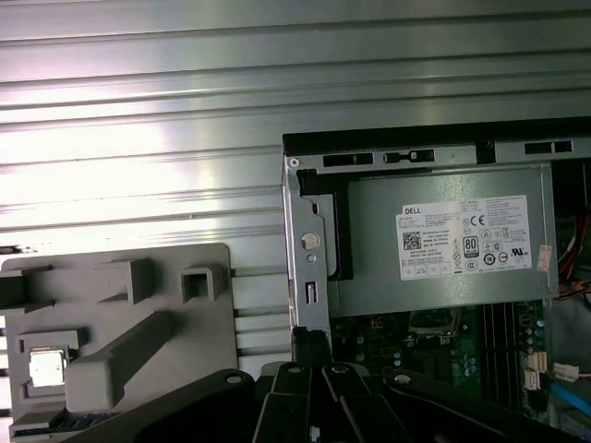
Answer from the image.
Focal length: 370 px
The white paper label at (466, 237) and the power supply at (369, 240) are six centimetres apart.
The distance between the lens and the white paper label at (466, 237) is twenty-one centimetres.
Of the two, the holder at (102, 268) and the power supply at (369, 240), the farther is the holder.
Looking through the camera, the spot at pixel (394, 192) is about twenty-one centimetres away.
